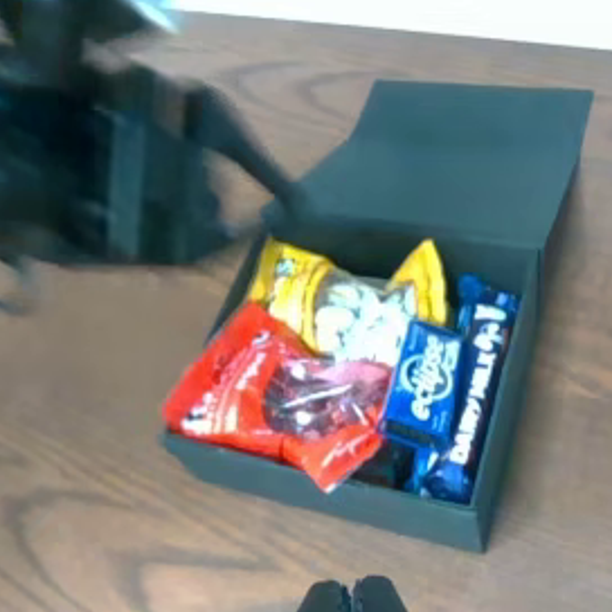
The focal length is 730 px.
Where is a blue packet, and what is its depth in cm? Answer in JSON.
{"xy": [444, 475], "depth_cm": 41.6}
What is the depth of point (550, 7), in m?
0.658
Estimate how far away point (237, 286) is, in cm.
50.6
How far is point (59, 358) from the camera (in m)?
0.604
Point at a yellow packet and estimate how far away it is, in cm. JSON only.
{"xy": [349, 316], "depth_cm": 49.3}
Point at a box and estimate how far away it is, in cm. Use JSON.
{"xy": [448, 169], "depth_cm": 58.1}
